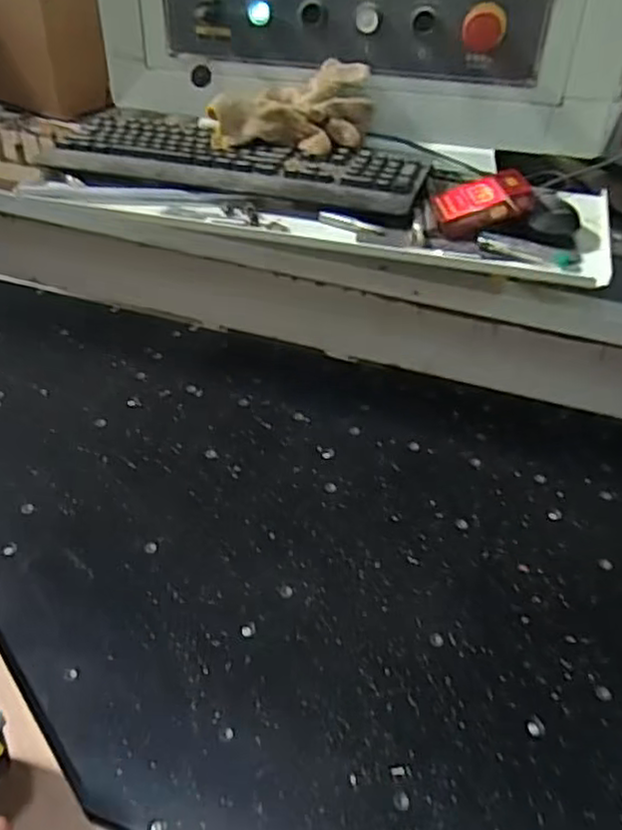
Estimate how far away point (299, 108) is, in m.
0.778
